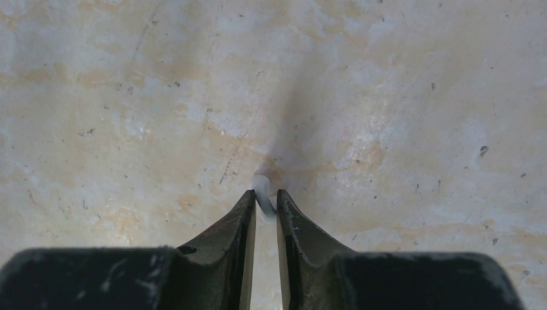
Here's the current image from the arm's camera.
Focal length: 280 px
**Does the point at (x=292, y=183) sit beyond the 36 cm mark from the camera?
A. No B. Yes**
A. No

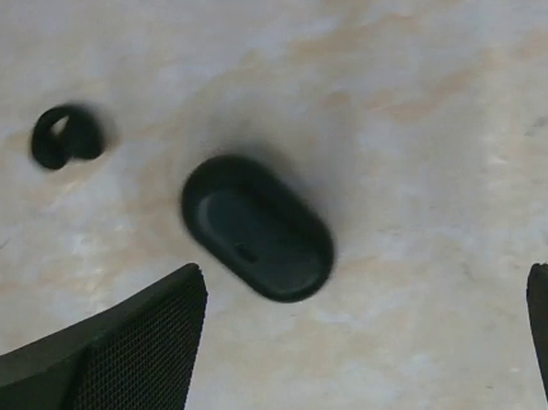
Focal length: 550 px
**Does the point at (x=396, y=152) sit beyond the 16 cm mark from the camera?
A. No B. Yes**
B. Yes

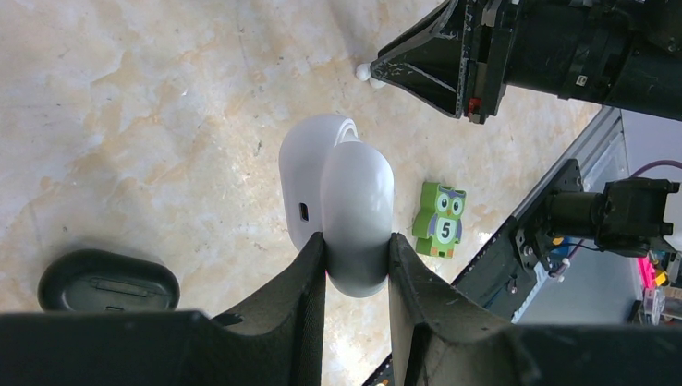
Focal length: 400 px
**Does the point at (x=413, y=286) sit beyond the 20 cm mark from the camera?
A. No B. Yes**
A. No

